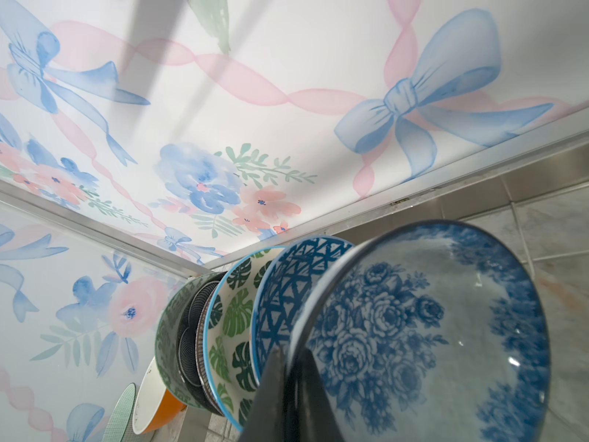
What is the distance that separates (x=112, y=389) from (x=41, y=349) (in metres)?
0.167

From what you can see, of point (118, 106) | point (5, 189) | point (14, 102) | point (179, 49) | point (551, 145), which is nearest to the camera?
point (551, 145)

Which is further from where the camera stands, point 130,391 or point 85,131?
point 130,391

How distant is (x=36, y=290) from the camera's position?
0.523 meters

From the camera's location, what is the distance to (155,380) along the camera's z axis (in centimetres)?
42.8

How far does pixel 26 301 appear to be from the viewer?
0.508 metres

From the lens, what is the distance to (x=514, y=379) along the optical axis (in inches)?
4.61

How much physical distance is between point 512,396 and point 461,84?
21.1 centimetres

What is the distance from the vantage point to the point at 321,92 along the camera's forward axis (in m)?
0.240

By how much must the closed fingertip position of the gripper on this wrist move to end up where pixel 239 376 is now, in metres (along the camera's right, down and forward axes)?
(-0.037, 0.054, 0.083)

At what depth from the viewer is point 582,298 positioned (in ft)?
0.472

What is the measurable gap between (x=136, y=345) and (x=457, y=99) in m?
0.782

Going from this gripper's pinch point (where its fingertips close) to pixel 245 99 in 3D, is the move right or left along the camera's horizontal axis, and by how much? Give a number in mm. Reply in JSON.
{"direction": "left", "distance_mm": 51}

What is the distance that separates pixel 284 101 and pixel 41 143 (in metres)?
0.419

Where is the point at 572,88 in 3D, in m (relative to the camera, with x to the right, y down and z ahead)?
(0.217, -0.097, 0.196)

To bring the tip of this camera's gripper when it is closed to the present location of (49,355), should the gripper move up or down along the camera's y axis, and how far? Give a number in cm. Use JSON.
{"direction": "down", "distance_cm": 21.5}

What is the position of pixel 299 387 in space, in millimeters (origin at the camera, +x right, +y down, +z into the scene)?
(1, 45, 72)

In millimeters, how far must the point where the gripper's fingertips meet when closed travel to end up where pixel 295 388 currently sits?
22

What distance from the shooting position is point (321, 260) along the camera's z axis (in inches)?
6.52

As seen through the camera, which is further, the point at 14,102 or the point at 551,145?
the point at 14,102

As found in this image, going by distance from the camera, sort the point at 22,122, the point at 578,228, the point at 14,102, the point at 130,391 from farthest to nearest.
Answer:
1. the point at 130,391
2. the point at 22,122
3. the point at 14,102
4. the point at 578,228

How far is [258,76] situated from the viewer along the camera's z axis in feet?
0.789

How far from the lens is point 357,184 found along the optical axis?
32.5cm

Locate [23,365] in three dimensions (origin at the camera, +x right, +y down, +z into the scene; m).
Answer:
(-0.539, 0.270, 0.482)

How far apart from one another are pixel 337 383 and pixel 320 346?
0.017 meters

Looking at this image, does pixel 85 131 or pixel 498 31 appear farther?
pixel 85 131

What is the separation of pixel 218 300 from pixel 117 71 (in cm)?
26.5
